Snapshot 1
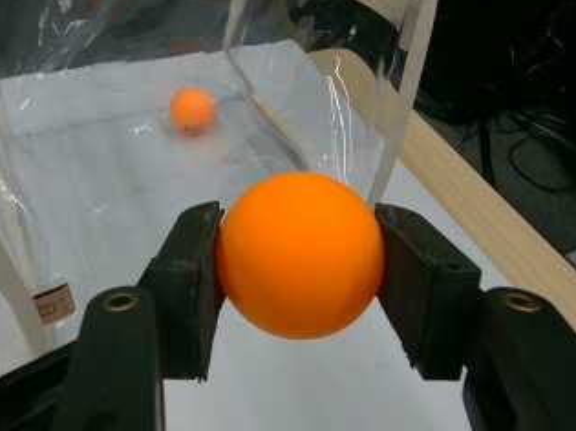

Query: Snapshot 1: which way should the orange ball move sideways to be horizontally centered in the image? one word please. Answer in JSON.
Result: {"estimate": "right"}
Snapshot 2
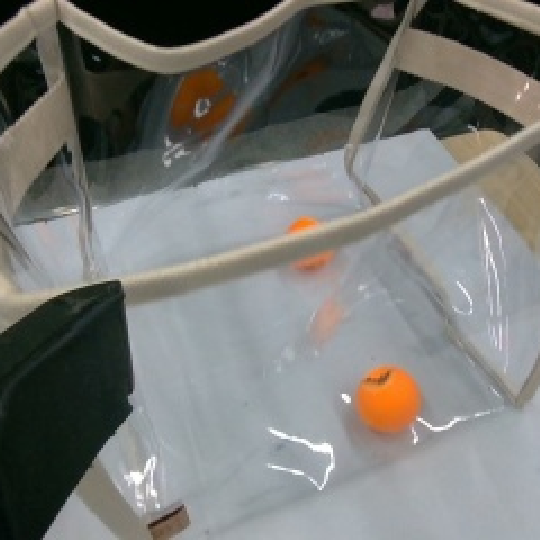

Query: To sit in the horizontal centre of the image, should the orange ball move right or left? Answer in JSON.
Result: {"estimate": "left"}
